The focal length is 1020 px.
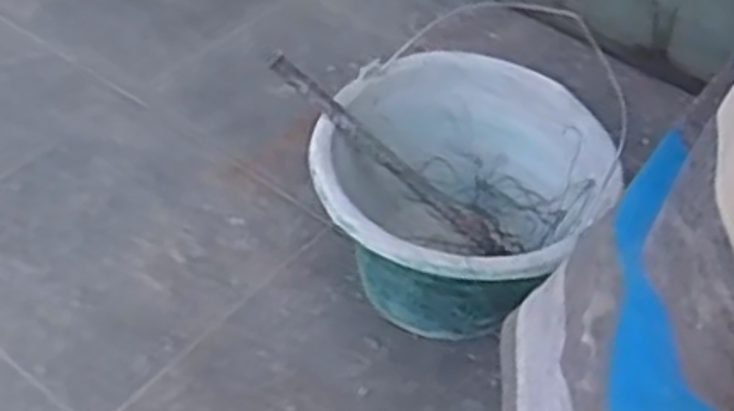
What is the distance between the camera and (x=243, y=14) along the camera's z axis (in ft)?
4.048

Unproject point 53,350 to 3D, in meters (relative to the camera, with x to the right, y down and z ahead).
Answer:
(-0.271, 0.125, 0.918)

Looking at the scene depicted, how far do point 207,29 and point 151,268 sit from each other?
1.183 ft

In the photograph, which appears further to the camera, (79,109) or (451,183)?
(79,109)

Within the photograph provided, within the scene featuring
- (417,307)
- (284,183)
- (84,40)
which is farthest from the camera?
(84,40)

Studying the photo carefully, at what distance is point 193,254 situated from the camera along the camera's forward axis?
39.33 inches

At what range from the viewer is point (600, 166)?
2.923ft

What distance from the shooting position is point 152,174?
41.67 inches

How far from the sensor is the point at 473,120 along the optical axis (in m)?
0.980

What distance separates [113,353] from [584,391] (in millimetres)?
671

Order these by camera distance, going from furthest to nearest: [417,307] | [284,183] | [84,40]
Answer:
[84,40]
[284,183]
[417,307]

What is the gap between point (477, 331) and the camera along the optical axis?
3.019ft

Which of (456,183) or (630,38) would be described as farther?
(630,38)

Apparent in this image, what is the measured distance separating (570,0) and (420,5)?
0.616 ft

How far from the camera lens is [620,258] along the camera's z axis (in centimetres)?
30.5

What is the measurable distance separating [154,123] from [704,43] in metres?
0.648

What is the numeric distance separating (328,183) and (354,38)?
42.0 centimetres

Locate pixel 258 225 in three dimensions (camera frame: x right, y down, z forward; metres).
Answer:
(-0.107, 0.020, 1.029)

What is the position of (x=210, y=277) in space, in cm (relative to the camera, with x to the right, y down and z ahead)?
(-14.6, 6.7, 98.0)

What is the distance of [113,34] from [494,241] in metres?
0.547

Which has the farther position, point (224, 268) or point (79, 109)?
point (79, 109)

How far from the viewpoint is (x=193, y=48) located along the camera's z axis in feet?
3.925

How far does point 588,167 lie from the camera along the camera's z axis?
0.905m
